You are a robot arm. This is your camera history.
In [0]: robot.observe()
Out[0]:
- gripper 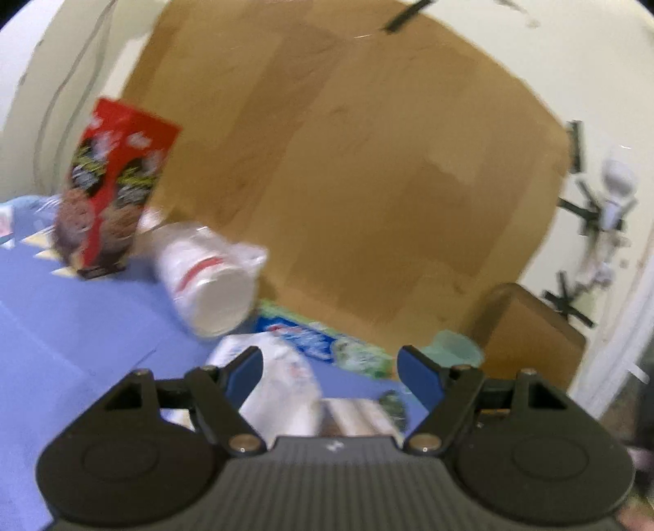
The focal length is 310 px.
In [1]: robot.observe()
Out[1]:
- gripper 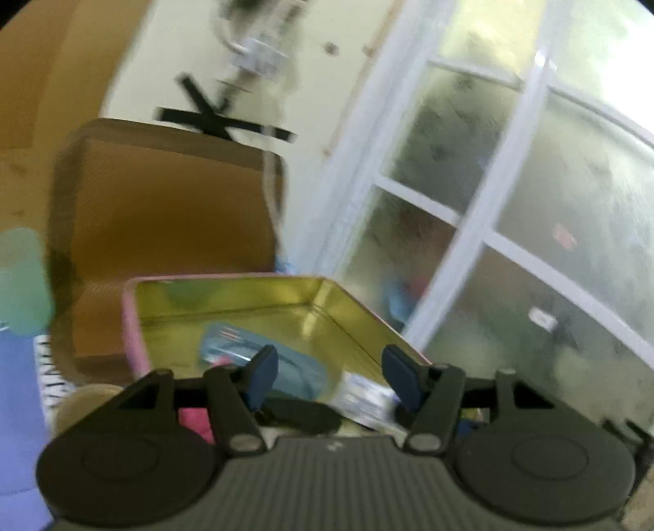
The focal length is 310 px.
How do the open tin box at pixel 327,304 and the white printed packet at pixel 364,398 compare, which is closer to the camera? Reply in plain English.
The white printed packet is closer to the camera.

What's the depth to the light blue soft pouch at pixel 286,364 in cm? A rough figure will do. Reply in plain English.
Roughly 31 centimetres.

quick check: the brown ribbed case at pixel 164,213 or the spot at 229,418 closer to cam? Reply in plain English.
Should be the spot at 229,418.

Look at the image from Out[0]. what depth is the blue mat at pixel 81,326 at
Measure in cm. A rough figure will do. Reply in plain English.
Around 20 centimetres.

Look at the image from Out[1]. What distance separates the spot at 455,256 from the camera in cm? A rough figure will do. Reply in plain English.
Maybe 42 centimetres.

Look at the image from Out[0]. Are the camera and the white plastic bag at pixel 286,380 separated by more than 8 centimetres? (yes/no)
Yes.

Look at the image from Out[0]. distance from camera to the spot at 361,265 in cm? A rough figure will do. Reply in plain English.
Roughly 45 centimetres.

